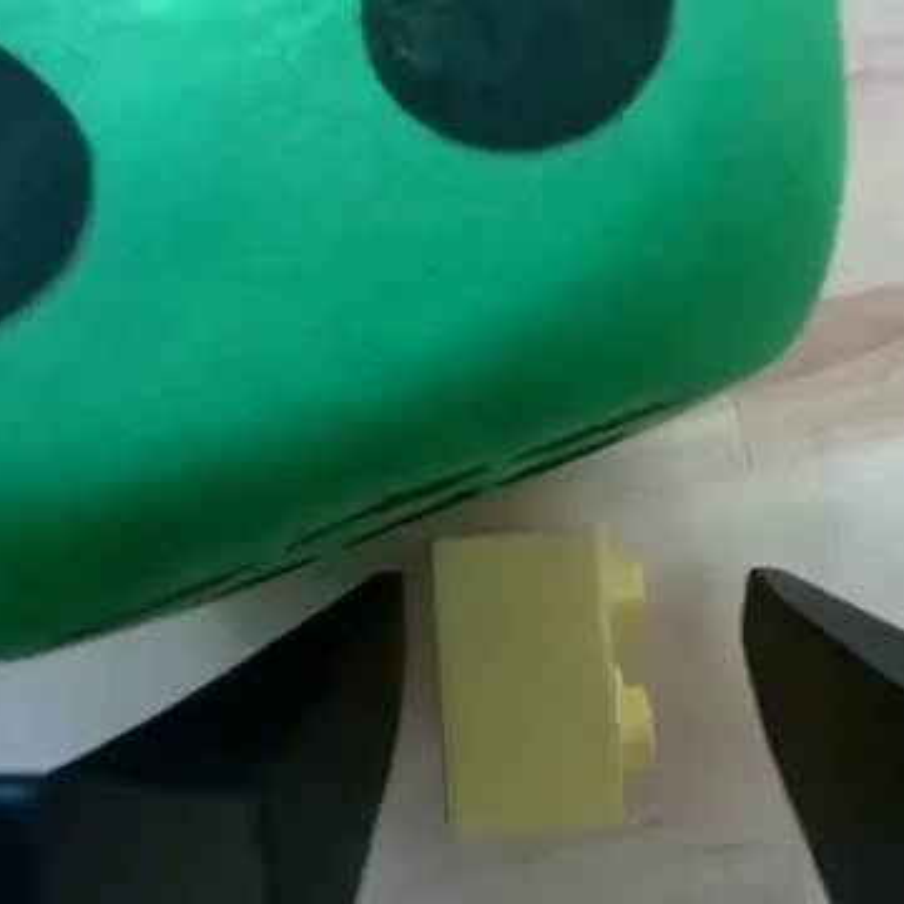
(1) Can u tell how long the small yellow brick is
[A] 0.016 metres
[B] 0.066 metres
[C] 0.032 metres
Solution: C
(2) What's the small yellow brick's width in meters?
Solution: 0.020 metres.
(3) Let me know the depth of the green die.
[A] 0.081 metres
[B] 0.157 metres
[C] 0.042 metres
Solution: C
